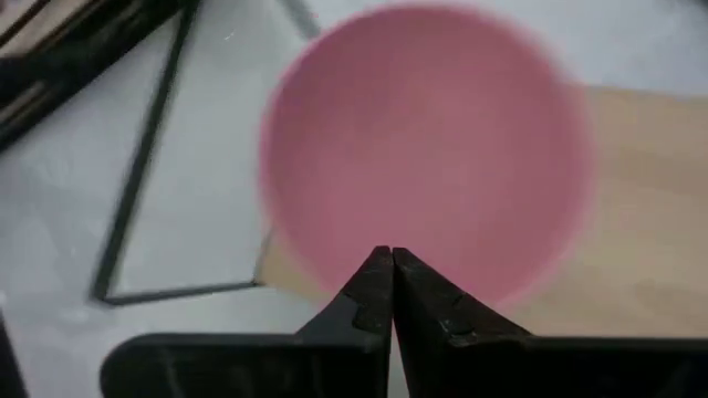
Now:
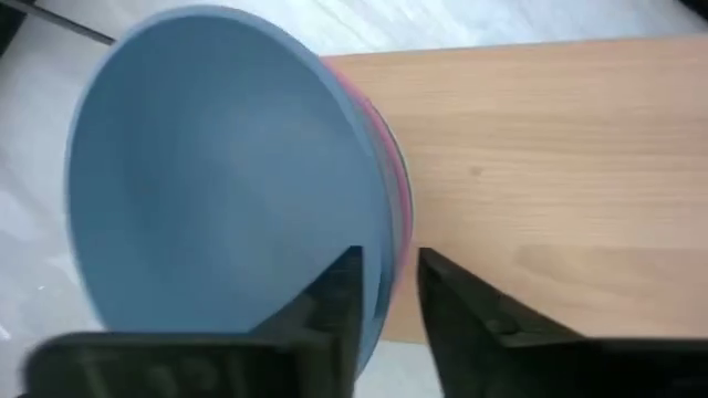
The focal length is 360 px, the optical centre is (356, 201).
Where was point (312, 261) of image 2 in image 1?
[469, 227]
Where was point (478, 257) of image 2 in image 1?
[593, 281]
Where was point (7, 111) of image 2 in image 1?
[146, 70]
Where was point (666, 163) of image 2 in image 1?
out of view
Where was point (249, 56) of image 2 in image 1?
[468, 31]
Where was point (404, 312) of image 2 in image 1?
hidden
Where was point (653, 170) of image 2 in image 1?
out of view
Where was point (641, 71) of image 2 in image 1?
out of view
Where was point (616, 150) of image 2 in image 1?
out of view
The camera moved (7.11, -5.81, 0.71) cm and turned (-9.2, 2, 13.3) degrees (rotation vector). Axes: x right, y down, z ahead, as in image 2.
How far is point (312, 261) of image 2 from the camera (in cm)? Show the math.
In image 1: (469, 227)
Lens distortion: small
Corrected for the turn = (469, 227) rotated by (9.2, -2, -13.3) degrees = (452, 144)
Shift in x = 452 − 312 = 140 px
Pixels from centre = 452 − 356 = 96 px
Depth = (focal length × move right − pixels from centre × move ahead) ÷ shift = (360 × 7.11 − 96 × 0.71) ÷ 140 = (2559.6 − 68.16) ÷ 140 = 2491.44 ÷ 140 = 17.8 cm
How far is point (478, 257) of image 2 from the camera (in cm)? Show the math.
In image 1: (593, 281)
Lens distortion: small
Corrected for the turn = (593, 281) rotated by (9.2, -2, -13.3) degrees = (578, 168)
Shift in x = 578 − 478 = 100 px
Pixels from centre = 578 − 356 = 222 px
Depth = (focal length × move right − pixels from centre × move ahead) ÷ shift = (360 × 7.11 − 222 × 0.71) ÷ 100 = (2559.6 − 157.62) ÷ 100 = 2401.98 ÷ 100 = 24.0 cm
